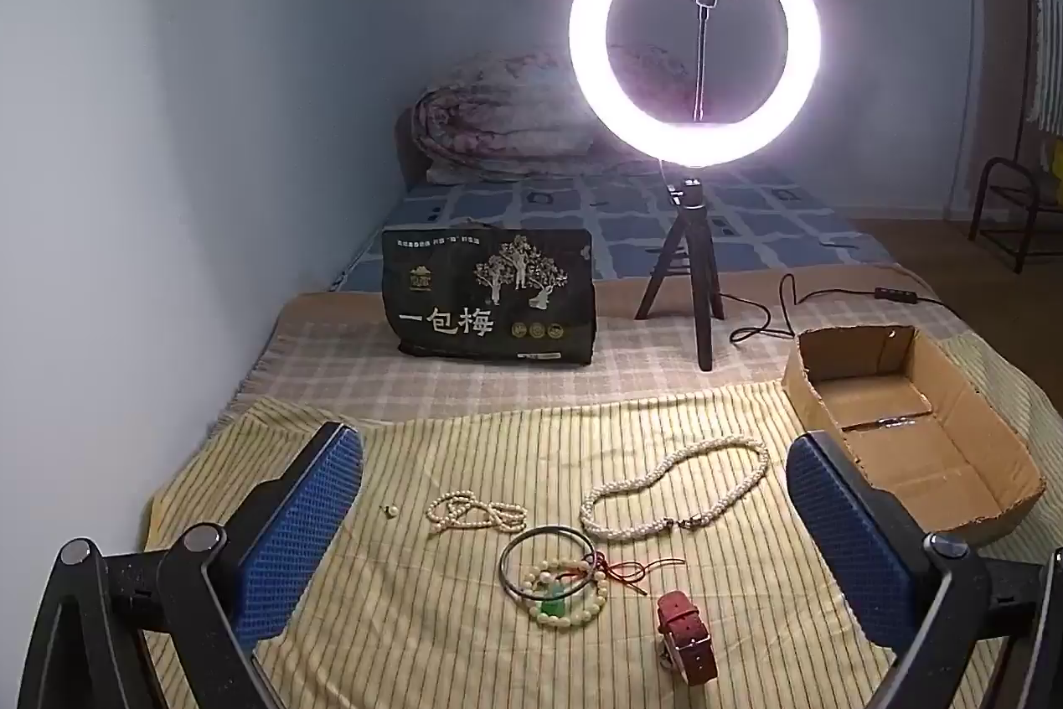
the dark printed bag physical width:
0.144 meters
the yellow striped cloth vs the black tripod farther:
the black tripod
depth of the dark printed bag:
0.542 meters
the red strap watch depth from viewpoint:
0.235 meters
